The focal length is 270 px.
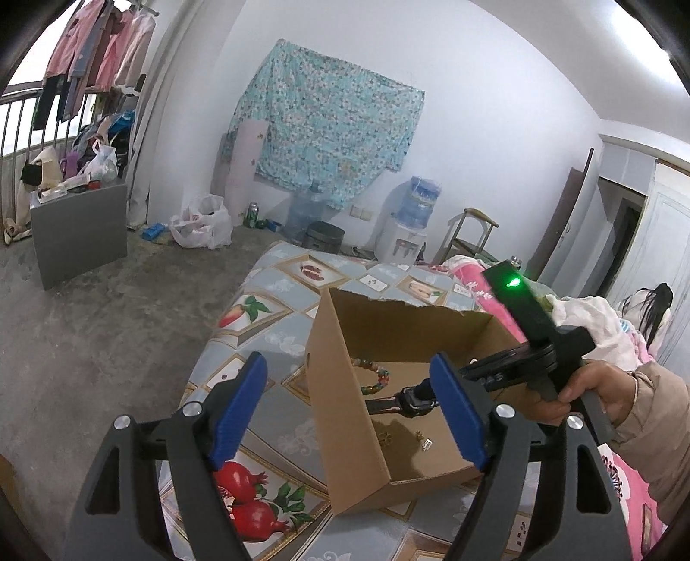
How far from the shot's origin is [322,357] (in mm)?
235

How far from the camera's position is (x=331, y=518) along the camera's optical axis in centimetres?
15.5

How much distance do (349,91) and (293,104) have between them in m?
0.378

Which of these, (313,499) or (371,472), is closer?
(371,472)

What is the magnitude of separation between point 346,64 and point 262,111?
65.1cm

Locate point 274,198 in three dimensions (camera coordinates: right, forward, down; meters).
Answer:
(-0.484, 1.724, -0.644)

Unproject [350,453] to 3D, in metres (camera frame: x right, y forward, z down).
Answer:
(0.004, 0.153, 0.107)

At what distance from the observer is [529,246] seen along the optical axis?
6.711 feet

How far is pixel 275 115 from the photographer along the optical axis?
4.660ft

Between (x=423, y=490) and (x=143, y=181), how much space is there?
65.13 inches

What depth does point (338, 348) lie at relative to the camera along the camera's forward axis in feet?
0.661

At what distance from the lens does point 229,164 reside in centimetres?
149.8

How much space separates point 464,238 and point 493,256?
0.386 m

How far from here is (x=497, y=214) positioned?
1.881 meters

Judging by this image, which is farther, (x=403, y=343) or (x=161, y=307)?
(x=161, y=307)

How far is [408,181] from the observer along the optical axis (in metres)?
1.734
